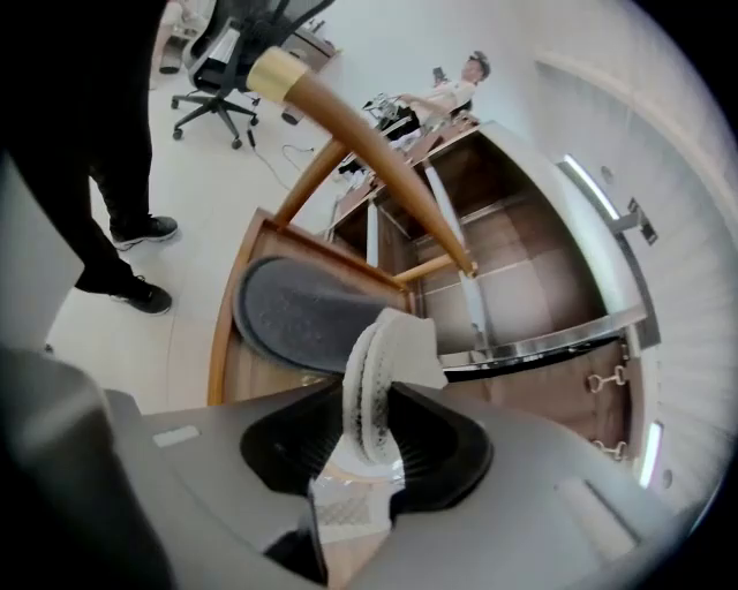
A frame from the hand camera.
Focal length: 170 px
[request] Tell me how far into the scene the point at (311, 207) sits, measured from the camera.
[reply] 111.5 cm
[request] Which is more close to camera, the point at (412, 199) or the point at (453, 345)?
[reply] the point at (412, 199)
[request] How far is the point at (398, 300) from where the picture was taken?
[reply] 33.6 cm
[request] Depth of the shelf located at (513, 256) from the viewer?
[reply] 62.9 cm
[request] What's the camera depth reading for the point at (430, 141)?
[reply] 57.7 cm
